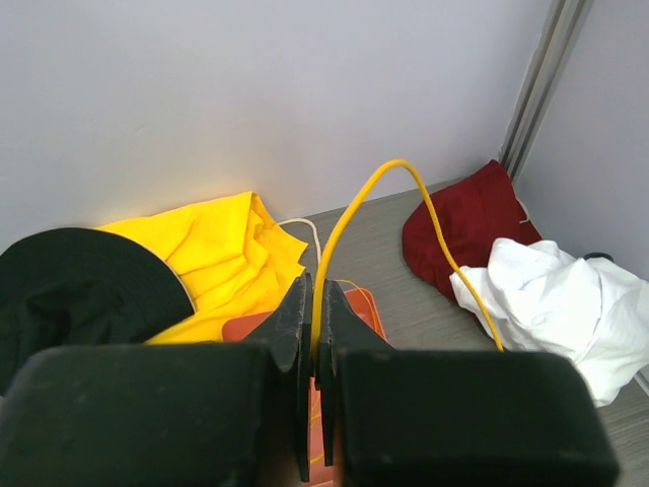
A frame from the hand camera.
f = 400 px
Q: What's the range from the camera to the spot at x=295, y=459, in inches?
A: approximately 2.8 inches
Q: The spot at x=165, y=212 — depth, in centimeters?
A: approximately 53.8 centimeters
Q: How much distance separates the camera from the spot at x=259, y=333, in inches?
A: approximately 3.7 inches
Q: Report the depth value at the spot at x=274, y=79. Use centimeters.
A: approximately 45.1 centimeters
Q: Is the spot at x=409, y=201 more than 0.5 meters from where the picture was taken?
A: yes
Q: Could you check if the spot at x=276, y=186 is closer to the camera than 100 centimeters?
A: yes
